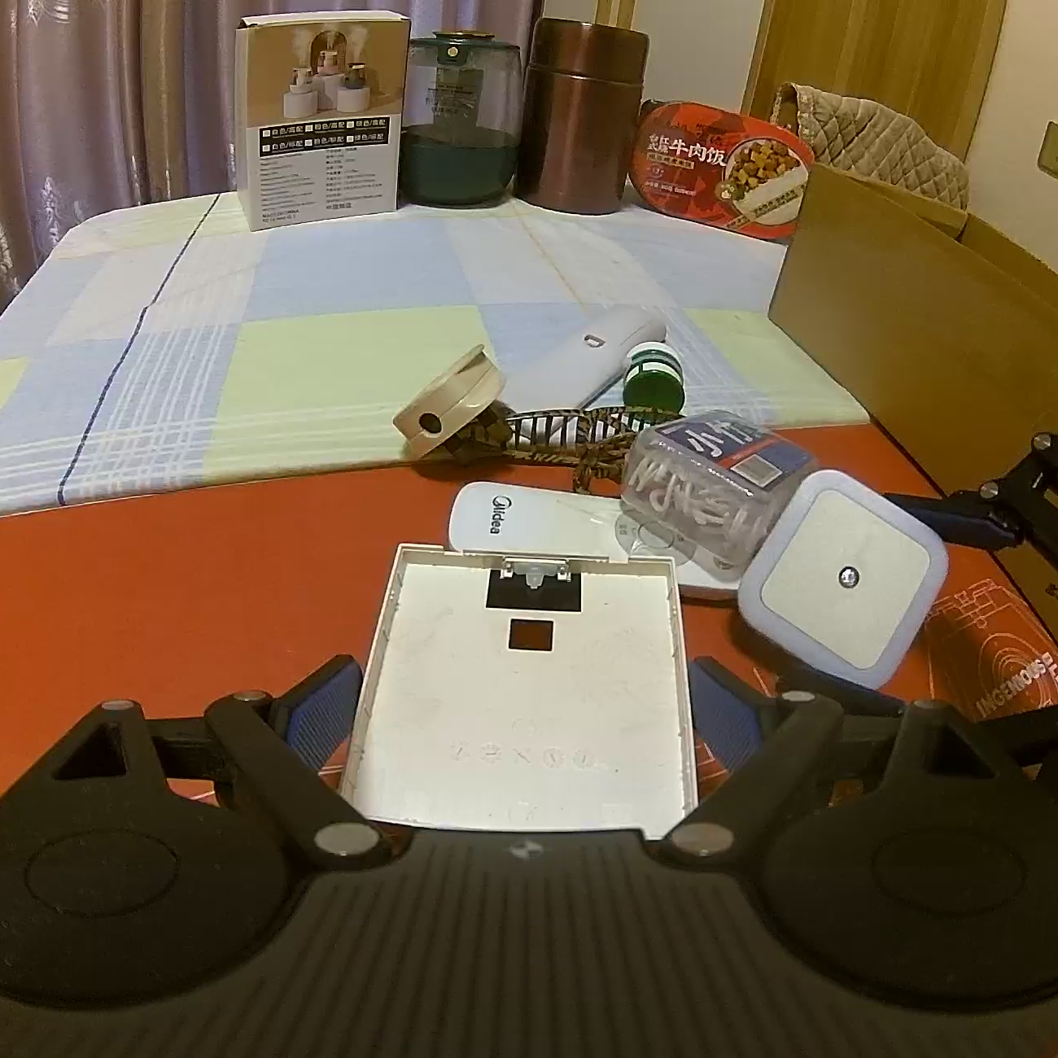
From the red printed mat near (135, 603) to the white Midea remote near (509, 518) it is 0.145 metres.
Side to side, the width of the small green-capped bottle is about 0.029 metres.
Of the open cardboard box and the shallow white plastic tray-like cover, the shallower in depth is the shallow white plastic tray-like cover.
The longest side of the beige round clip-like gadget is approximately 0.050 metres.
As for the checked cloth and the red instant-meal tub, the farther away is the red instant-meal tub.
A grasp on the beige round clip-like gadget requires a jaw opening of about 0.022 metres.
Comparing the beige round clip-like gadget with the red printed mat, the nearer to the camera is the red printed mat.
